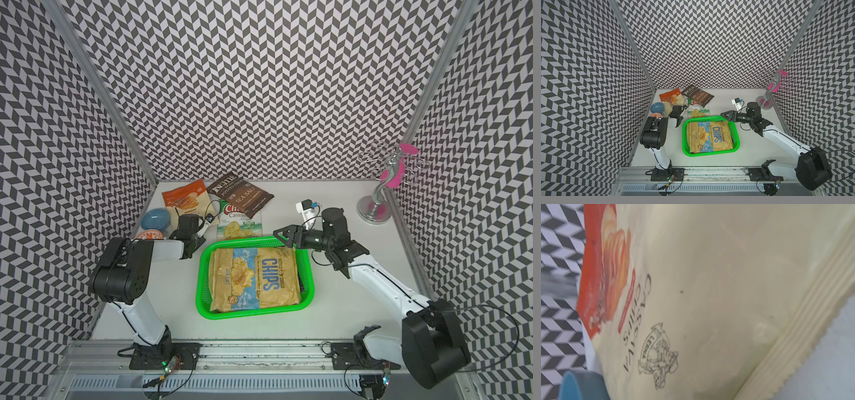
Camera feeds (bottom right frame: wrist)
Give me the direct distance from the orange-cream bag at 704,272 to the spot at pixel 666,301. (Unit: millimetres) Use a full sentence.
A straight line from the orange-cream bag at 704,272 to the spot at pixel 666,301 would be 30 mm long.
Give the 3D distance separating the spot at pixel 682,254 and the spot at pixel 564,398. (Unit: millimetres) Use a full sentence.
The distance of the spot at pixel 682,254 from the spot at pixel 564,398 is about 246 mm.
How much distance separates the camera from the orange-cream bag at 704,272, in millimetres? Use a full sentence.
The distance from the camera to the orange-cream bag at 704,272 is 82 mm.
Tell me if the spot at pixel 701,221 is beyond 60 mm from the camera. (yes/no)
Yes.
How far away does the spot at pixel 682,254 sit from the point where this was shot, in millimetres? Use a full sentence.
From where the picture was taken, the spot at pixel 682,254 is about 92 mm away.
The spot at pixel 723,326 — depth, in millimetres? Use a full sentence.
The distance between the camera and the spot at pixel 723,326 comes out to 74 mm.
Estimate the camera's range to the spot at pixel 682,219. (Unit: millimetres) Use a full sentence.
Relative to the camera, the spot at pixel 682,219 sits at a depth of 92 mm.
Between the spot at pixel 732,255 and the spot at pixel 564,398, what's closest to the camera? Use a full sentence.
In the comparison between the spot at pixel 732,255 and the spot at pixel 564,398, the closer to the camera is the spot at pixel 732,255.
